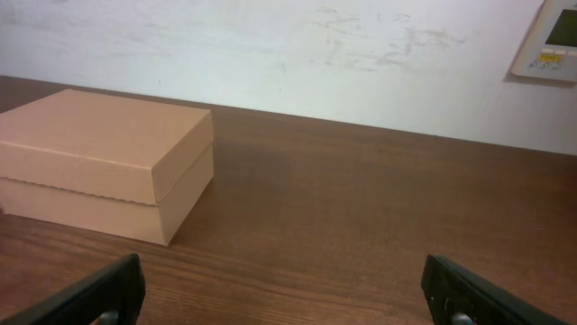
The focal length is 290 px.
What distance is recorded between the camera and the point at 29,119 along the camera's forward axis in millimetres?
301

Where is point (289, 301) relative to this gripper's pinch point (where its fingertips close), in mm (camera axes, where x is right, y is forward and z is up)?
(4, 170, -93)

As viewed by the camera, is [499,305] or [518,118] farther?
[518,118]

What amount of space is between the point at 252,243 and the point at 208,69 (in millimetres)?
419

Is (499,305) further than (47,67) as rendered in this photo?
No

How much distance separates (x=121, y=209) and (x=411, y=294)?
29.5cm

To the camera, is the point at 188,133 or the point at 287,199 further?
the point at 287,199

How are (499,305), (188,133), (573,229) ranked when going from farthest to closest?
(573,229), (188,133), (499,305)

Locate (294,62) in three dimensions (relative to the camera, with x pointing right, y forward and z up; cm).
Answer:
(1.7, 57.3, 19.3)

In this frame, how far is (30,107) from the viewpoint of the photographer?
0.323 meters

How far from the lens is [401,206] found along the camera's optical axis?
0.399m

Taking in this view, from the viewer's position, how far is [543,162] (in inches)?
21.71

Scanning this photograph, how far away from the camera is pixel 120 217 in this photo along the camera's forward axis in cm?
29.2

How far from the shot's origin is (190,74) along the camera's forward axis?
616 millimetres

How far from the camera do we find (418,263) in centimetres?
31.7

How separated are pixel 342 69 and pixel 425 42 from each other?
154mm

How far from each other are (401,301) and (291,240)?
4.87 inches

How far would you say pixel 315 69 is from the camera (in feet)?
1.881

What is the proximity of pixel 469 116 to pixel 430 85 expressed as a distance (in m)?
0.106

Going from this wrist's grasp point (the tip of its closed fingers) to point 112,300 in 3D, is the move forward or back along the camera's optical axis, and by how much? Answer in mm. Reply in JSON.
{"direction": "back", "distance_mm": 17}

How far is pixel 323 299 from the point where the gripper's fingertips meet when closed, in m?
0.201

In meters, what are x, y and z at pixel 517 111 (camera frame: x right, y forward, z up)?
(0.446, 0.559, 0.096)

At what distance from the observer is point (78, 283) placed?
0.071 meters

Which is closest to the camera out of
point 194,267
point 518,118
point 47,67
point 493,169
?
point 194,267

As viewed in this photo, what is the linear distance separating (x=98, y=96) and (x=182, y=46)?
270 mm

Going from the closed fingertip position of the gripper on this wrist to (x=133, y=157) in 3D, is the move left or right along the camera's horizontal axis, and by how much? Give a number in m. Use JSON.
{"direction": "left", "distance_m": 0.135}

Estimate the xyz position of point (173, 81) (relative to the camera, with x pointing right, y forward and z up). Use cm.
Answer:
(-24.3, 63.0, 17.2)
